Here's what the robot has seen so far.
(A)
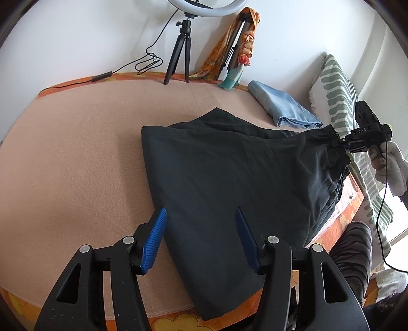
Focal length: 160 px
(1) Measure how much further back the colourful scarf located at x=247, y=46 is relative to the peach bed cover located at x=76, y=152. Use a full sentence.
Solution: The difference in camera distance, the colourful scarf located at x=247, y=46 minus the peach bed cover located at x=76, y=152, is 17.8 cm.
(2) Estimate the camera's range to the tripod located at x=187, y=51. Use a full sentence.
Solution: From the viewpoint of this photo, the tripod located at x=187, y=51 is 36.4 cm away.
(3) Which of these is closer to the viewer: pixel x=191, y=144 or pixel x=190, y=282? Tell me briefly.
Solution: Depth-wise, of pixel x=191, y=144 and pixel x=190, y=282, the nearer is pixel x=190, y=282.
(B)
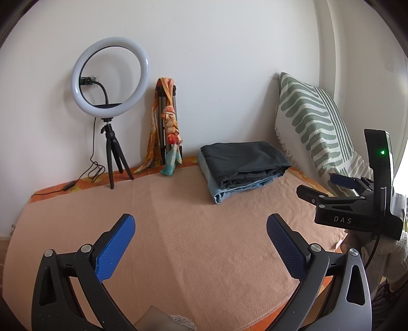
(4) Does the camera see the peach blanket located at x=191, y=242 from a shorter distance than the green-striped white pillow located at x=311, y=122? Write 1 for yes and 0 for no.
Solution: 1
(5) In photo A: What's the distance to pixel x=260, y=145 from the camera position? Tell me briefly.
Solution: The camera is separated from pixel x=260, y=145 by 27.0 cm.
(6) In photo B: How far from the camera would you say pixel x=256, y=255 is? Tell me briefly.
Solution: The camera is separated from pixel x=256, y=255 by 28.1 cm.
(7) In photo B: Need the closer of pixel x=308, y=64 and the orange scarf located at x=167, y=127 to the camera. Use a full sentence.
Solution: When pixel x=308, y=64 and the orange scarf located at x=167, y=127 are compared by distance to the camera, the closer is the orange scarf located at x=167, y=127.
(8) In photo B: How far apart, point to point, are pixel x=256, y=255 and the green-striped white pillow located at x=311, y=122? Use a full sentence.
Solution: The 3D distance between pixel x=256, y=255 and the green-striped white pillow located at x=311, y=122 comes to 59.8 cm.
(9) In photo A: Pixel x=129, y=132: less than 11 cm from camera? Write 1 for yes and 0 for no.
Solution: 0
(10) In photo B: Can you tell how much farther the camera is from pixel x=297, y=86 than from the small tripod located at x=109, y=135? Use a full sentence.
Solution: The depth of pixel x=297, y=86 exceeds that of the small tripod located at x=109, y=135 by 16.3 cm.
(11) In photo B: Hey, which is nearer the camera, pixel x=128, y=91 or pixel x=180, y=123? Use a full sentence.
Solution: Weighing pixel x=128, y=91 against pixel x=180, y=123 for camera distance, the nearer is pixel x=128, y=91.
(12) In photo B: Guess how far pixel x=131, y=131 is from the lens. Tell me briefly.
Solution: Looking through the camera, pixel x=131, y=131 is about 52.8 cm away.
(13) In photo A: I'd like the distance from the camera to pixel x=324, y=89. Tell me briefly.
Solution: Looking through the camera, pixel x=324, y=89 is about 55.7 cm away.
